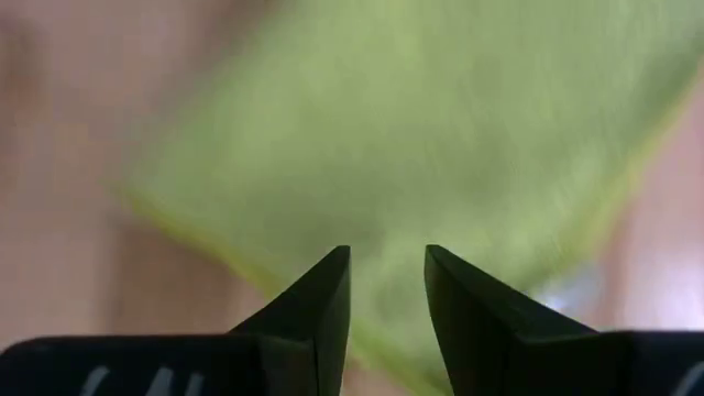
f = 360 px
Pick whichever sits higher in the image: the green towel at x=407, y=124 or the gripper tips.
In the image, the green towel at x=407, y=124 appears higher than the gripper tips.
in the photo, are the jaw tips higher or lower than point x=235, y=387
The jaw tips are higher in the photo.
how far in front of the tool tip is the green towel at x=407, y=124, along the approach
29 mm along the approach axis.
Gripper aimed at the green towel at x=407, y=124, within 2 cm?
no
